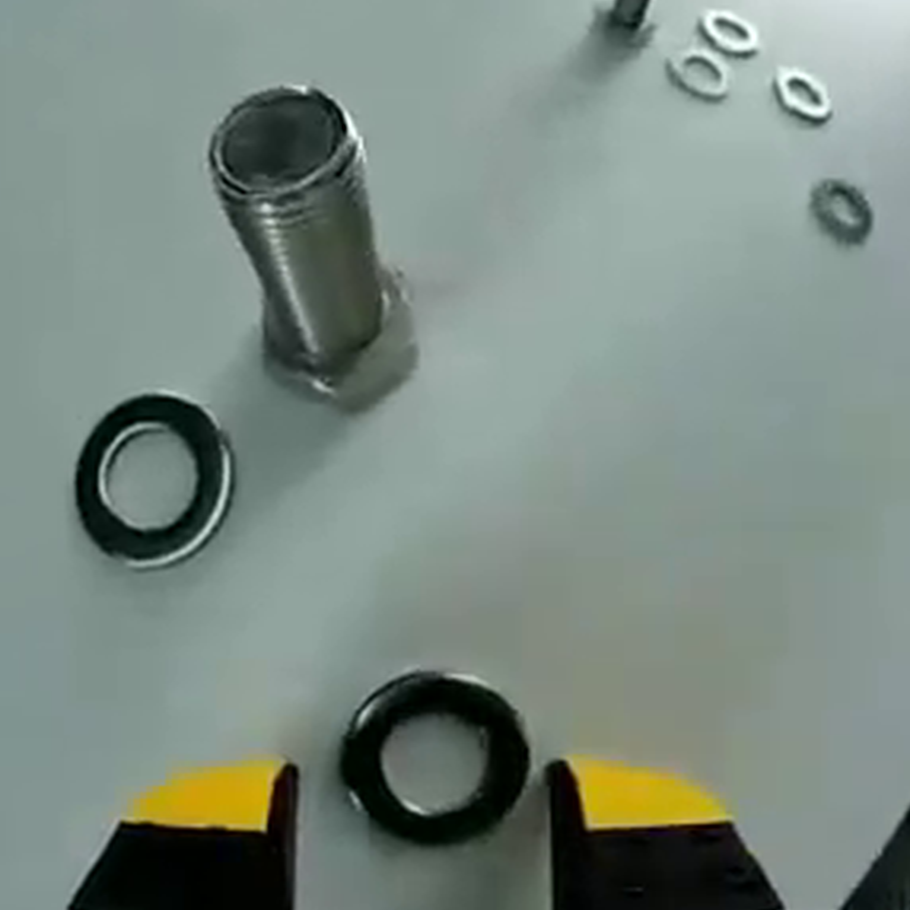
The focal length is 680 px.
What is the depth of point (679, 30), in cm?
15.5
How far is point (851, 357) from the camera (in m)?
0.136
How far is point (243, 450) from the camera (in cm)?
13.4
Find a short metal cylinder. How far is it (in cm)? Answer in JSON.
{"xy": [287, 151], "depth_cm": 7.4}
